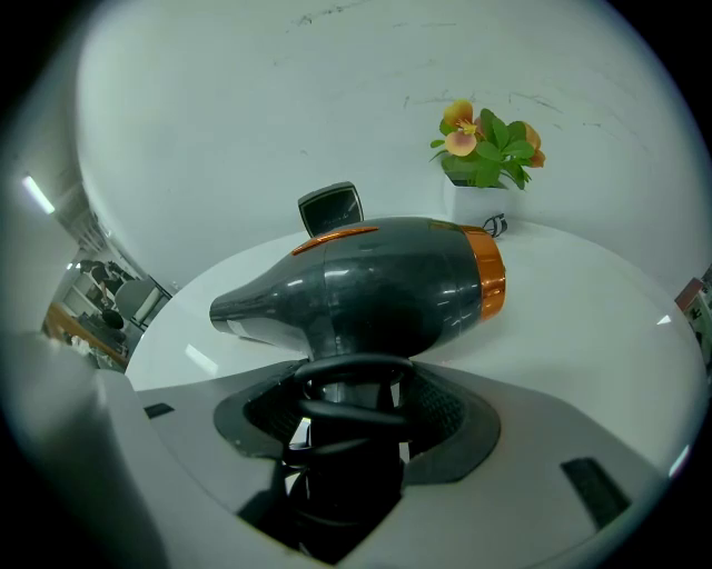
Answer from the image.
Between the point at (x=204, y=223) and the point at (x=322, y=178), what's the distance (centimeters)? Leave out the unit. 40.7
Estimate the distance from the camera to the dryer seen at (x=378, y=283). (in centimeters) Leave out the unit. 7.9
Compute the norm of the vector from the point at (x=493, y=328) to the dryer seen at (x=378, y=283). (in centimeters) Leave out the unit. 11.9
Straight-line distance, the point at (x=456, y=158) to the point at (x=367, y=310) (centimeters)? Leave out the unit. 16.9
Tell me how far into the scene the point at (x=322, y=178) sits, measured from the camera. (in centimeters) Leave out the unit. 23.1
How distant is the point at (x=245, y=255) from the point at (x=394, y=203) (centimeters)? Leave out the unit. 27.9
